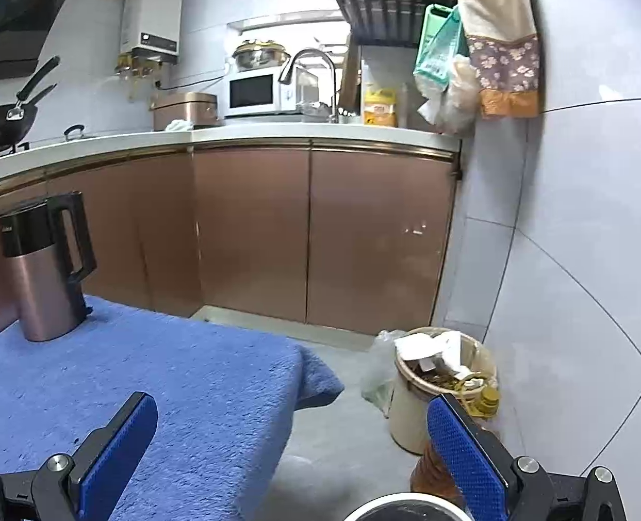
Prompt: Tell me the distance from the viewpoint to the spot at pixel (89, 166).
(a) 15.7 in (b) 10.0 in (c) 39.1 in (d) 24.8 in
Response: (d) 24.8 in

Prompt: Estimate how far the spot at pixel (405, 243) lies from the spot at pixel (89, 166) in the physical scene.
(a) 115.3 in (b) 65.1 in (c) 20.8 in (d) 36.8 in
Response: (d) 36.8 in

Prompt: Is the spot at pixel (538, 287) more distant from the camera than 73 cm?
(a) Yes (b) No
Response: (b) No

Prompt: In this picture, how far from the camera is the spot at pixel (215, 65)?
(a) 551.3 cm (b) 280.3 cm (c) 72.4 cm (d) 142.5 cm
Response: (d) 142.5 cm

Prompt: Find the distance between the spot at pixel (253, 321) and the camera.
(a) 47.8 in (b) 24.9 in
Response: (a) 47.8 in

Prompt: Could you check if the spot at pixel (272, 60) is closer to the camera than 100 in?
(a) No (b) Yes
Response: (b) Yes

